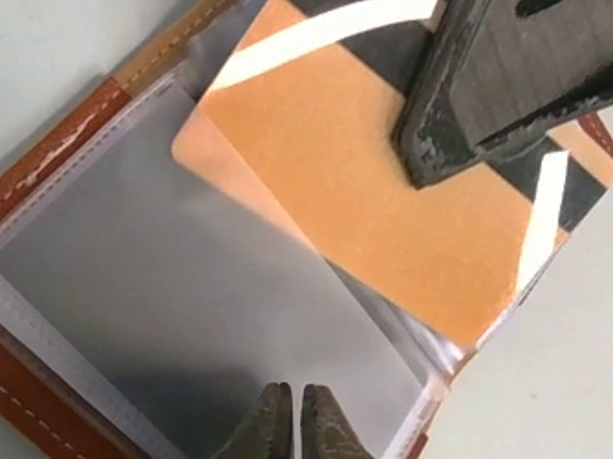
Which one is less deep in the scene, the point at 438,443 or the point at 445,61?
point at 445,61

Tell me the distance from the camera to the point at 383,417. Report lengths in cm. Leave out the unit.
16.8

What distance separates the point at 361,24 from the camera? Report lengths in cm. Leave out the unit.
15.2

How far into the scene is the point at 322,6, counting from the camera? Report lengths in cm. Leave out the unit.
14.9

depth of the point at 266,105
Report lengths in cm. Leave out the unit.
15.1

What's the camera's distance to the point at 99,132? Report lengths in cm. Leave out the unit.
14.4

